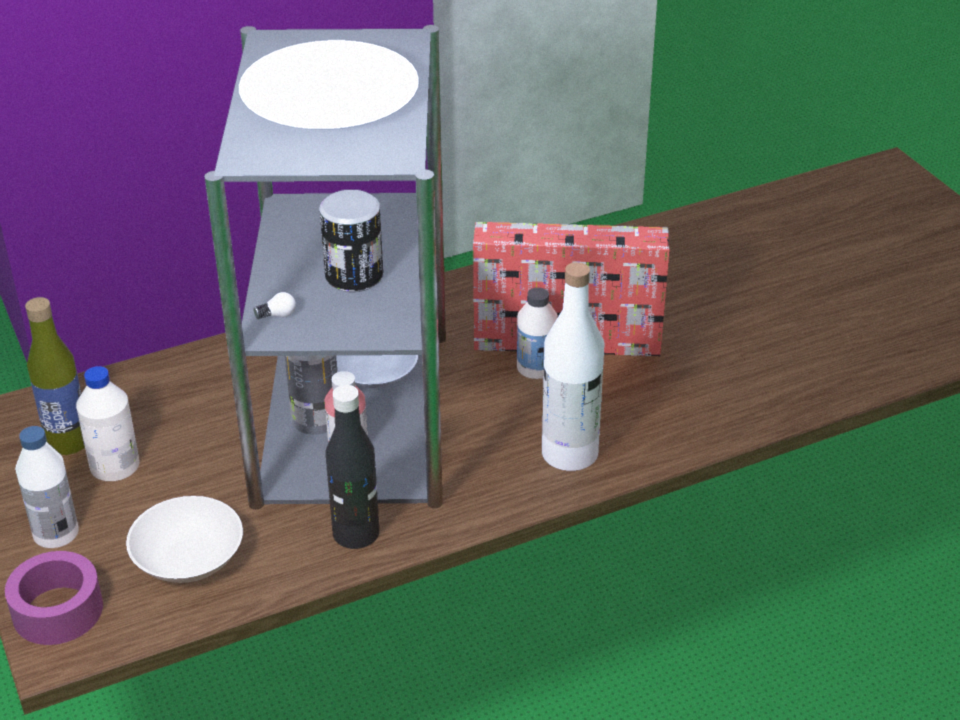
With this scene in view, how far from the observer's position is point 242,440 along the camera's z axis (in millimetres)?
1970

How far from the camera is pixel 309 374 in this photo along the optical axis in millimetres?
2078

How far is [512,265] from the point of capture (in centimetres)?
220.0

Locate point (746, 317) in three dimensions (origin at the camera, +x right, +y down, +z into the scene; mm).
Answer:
(398, -63, 2357)

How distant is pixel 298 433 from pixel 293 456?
46 mm

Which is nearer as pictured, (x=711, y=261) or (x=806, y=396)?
(x=806, y=396)

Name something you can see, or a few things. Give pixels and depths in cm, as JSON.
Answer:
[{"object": "plate", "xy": [328, 84], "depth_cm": 188.6}]

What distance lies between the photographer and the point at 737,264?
246.3 cm

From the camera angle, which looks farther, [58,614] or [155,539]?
[155,539]

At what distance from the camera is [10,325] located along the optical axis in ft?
11.23

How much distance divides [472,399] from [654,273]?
1.012 feet

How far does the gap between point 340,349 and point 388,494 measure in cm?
25.1

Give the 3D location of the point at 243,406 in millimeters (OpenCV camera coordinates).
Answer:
(-289, 57, 1933)

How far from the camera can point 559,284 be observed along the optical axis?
2215 millimetres

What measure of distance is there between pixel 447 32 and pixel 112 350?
3.106ft

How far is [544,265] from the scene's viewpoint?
86.47 inches

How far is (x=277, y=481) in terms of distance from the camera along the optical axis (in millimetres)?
2073
